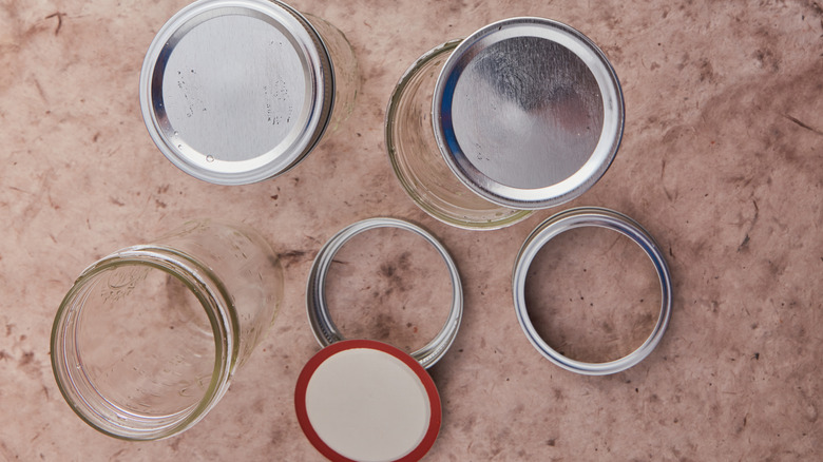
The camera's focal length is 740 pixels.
Q1. Would the mason jar near 503,123 go between two walls 60 millimetres apart?
A1. no

Q2. Please check if the glass jar rim near 84,384's width goes beyond 200 millimetres.
A2. no

Q3. The silver metal ring near 586,222 — how wide is it in reality?
A3. Maybe 89 millimetres.

Q4. Can you tell how far the mason jar near 503,123 is from the camera?
A4. It's about 321 millimetres away.

Q5. Estimate the glass jar body near 164,329's real width, not how big it looks in the image.
A5. 89 millimetres or so.

Q6. How far is the glass jar rim near 84,384 from where the picture was taken?
A6. The depth is 347 millimetres.

